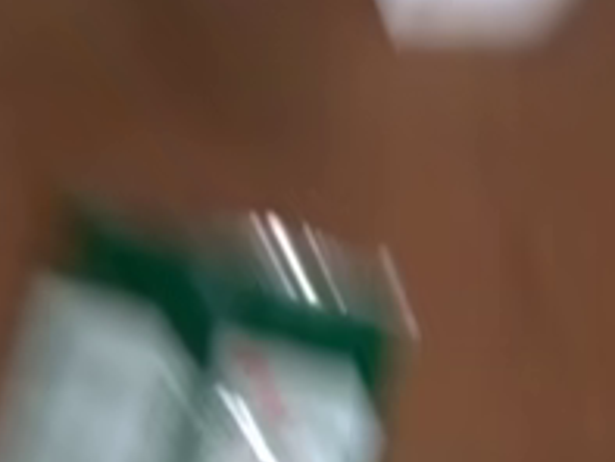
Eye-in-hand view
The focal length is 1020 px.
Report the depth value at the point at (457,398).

17.5 inches

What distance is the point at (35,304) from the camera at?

15.7 inches

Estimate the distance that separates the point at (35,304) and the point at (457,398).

7.1 inches

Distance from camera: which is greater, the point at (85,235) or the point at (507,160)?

The point at (507,160)

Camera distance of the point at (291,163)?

17.8 inches

